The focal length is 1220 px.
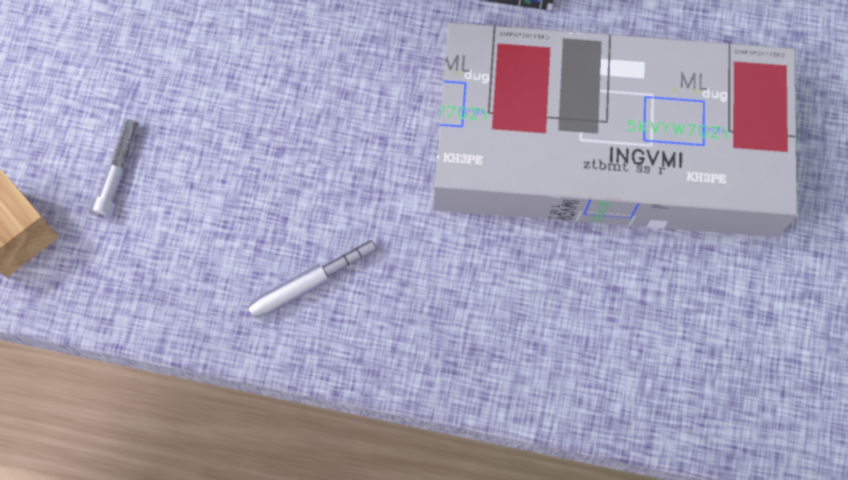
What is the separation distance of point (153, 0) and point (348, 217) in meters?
0.167

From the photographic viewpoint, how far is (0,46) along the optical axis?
0.665m

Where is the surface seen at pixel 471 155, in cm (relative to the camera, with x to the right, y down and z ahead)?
(2.4, -4.2, 60.9)

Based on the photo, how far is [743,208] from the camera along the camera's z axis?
1.974 feet

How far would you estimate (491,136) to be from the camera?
0.612m

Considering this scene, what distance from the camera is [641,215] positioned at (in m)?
0.620

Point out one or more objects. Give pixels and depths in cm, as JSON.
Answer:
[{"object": "box", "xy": [618, 130], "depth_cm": 61.3}, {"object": "bolt", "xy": [114, 172], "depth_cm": 63.3}]

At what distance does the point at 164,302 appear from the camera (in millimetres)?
622

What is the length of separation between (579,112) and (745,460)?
7.52 inches

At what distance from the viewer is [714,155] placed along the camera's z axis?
610 mm

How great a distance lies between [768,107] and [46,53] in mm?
384

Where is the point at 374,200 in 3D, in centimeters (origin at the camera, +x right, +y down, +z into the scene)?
(-2.6, -2.1, 64.0)

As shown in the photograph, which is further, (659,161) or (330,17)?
(330,17)

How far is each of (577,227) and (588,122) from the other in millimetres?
57

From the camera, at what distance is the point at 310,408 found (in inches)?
52.58

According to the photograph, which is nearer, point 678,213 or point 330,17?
point 678,213

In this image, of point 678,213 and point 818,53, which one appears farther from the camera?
point 818,53

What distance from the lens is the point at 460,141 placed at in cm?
61.1
